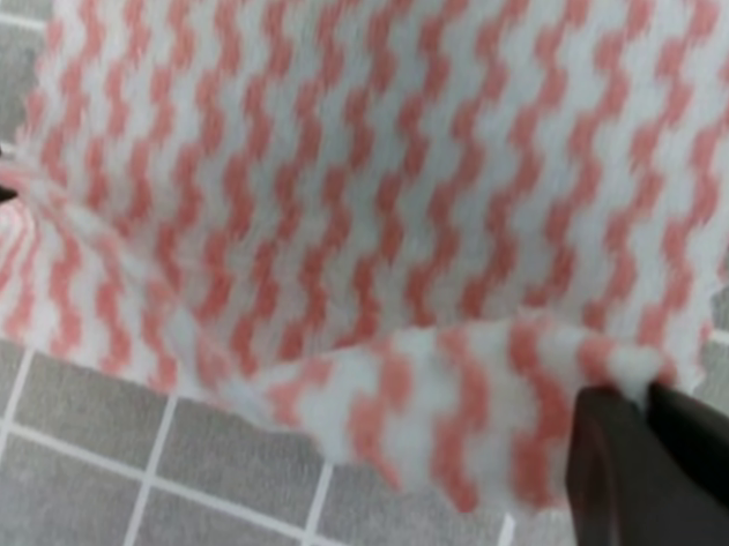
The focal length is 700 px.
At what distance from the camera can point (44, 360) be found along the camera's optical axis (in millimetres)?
202

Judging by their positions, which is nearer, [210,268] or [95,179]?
[210,268]

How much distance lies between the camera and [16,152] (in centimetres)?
21.4

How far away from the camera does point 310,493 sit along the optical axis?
0.188 metres

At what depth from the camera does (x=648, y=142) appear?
17.5 cm

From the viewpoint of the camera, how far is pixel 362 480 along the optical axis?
0.186m

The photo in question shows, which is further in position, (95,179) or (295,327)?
(95,179)

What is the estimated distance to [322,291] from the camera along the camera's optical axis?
0.173 m

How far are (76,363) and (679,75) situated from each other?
17.4 centimetres

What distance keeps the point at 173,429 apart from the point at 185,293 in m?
0.044

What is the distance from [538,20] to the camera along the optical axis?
18.9cm

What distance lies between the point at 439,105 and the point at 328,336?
0.062 m

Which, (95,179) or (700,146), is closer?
(700,146)

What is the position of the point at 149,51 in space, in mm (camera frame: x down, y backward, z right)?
(-64, -206, -62)

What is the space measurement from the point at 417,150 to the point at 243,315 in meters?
0.060

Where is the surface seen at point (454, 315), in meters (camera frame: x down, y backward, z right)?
(0.010, -0.166, 0.021)

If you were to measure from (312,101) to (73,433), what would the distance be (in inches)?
4.60

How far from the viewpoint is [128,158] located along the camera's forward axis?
7.97 inches

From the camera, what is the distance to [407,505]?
0.184m

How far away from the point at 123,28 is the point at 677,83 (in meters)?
0.155

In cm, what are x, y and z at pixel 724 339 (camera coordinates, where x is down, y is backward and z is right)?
(1.6, -17.4, 8.7)
